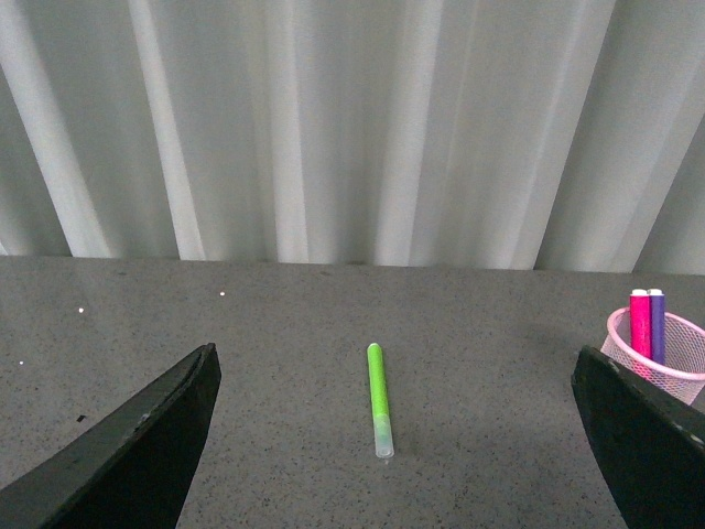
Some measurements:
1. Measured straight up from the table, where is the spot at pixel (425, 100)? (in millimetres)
243mm
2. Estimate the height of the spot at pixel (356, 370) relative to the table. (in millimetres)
0mm
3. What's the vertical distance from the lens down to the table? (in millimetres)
335mm
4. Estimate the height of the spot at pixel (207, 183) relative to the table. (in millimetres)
122mm
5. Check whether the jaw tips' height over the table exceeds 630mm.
no
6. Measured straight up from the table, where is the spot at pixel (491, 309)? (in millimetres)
0mm
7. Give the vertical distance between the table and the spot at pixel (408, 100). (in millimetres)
241mm
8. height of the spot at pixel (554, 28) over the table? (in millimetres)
324mm
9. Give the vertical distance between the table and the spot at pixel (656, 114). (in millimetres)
238mm
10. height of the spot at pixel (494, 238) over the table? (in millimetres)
46mm
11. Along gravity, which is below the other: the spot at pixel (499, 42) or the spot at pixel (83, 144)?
the spot at pixel (83, 144)
